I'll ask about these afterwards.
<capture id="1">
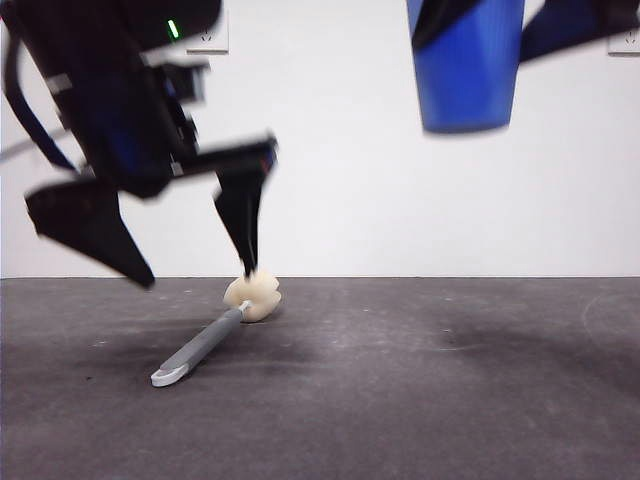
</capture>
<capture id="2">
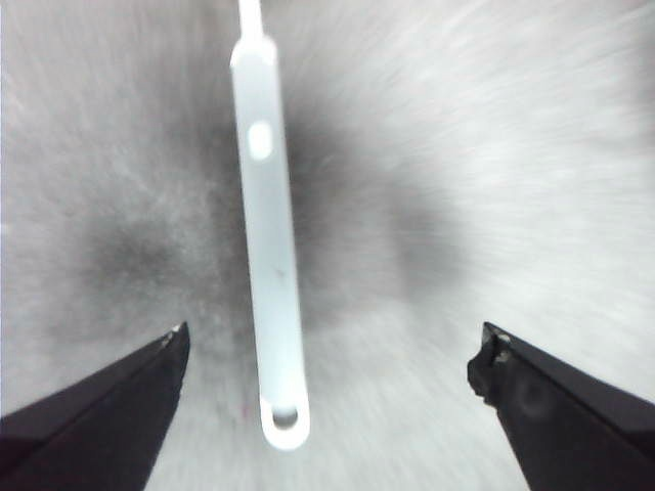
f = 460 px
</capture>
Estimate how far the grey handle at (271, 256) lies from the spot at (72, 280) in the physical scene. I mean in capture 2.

0.081 metres

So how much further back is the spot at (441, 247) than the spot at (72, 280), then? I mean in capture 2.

0.031 metres

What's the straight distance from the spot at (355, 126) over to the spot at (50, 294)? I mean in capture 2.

0.150 metres

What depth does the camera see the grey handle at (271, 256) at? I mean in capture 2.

0.189 metres

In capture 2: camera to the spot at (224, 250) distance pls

0.202 metres

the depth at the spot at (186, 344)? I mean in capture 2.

0.129 metres

